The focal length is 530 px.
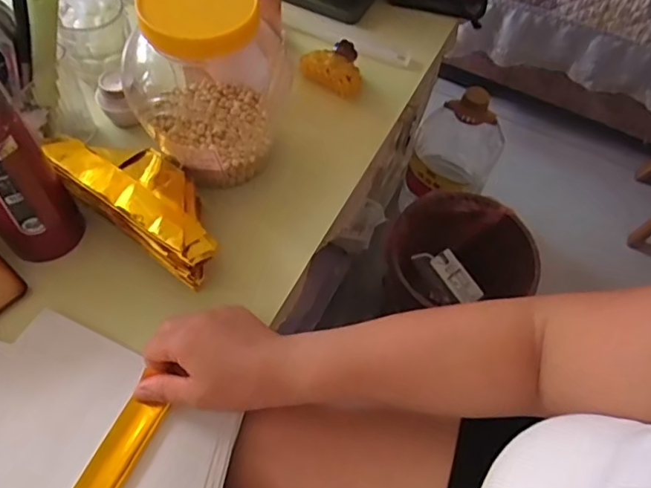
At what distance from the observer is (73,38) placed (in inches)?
21.90

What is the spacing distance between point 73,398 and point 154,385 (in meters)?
0.071

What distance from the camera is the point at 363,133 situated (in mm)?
627

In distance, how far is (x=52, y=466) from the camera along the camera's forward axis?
40.9 centimetres

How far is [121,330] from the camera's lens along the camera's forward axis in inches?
18.42

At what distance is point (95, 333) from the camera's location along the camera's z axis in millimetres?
466

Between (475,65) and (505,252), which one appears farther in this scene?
(475,65)

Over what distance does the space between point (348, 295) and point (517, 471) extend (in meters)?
0.622

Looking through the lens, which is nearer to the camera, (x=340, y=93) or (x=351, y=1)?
(x=340, y=93)

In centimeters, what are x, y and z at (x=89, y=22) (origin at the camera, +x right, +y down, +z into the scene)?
(-26.9, -25.5, 60.4)

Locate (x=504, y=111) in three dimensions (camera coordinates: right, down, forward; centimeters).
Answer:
(45.9, -34.2, 133.4)

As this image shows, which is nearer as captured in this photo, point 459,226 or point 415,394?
point 415,394

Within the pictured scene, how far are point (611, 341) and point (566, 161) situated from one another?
1096 mm

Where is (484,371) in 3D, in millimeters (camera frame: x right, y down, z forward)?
(118, 93, 391)

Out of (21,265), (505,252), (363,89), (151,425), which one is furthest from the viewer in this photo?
(505,252)

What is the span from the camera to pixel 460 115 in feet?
2.929

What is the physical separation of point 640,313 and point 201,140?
1.318 ft

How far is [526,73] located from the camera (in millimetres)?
1191

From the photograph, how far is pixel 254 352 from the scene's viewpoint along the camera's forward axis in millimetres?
398

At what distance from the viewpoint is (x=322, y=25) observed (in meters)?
0.698

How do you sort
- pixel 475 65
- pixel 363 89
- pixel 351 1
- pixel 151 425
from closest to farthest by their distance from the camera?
pixel 151 425 < pixel 363 89 < pixel 351 1 < pixel 475 65

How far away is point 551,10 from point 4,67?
974mm

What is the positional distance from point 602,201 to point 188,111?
44.51 inches
